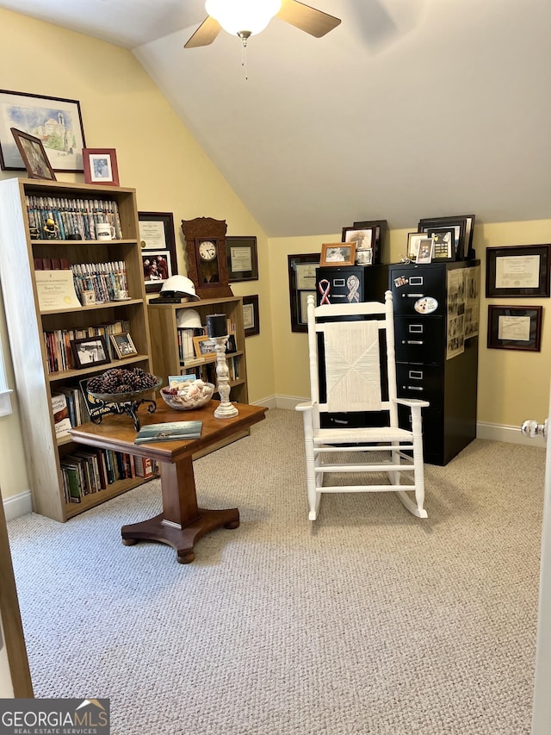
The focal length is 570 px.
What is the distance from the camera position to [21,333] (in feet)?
9.82

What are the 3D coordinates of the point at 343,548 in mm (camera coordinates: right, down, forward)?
(319, 842, 2668)

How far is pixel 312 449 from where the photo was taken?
2904 millimetres

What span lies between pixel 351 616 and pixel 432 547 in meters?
0.63

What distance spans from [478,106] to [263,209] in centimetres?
191

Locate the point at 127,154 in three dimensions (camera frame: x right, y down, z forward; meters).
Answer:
(-0.95, -1.37, 3.68)

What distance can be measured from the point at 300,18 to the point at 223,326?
1.32 m

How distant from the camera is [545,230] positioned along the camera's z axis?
3.55 metres

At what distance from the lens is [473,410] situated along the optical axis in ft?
12.9

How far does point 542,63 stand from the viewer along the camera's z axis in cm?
270

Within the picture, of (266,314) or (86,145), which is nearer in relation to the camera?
(86,145)

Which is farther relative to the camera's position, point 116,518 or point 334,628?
point 116,518

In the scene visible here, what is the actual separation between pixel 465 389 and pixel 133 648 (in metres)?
2.60

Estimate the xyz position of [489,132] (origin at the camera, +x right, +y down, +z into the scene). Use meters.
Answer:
(1.18, -1.30, 3.16)

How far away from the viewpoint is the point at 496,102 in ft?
9.78

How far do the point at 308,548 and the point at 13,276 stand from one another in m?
2.01

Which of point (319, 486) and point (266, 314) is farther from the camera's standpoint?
point (266, 314)

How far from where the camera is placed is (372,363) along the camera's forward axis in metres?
3.12

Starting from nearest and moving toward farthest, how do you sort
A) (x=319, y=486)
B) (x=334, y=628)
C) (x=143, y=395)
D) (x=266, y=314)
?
1. (x=334, y=628)
2. (x=143, y=395)
3. (x=319, y=486)
4. (x=266, y=314)

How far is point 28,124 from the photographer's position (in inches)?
122

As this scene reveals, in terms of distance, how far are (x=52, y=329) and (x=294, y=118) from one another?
196 centimetres

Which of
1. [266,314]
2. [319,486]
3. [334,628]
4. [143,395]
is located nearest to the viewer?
[334,628]

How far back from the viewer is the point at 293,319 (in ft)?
15.9
